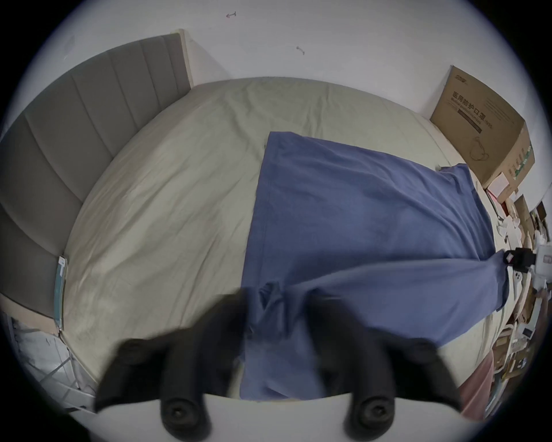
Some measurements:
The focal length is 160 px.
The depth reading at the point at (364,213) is 20.1 centimetres.
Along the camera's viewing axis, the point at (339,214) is 20.0 centimetres out.
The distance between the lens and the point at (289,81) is 55.8 centimetres.
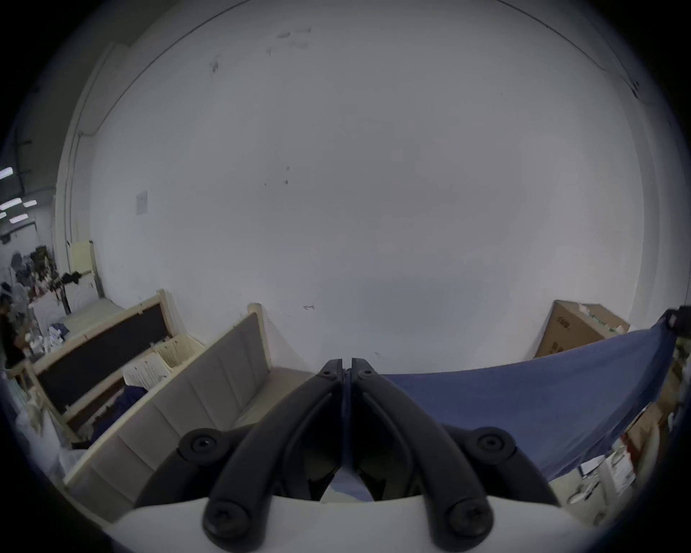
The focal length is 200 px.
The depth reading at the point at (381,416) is 6.5 centimetres.
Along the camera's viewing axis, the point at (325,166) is 73.0 centimetres out.
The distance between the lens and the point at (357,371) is 9.4 centimetres.
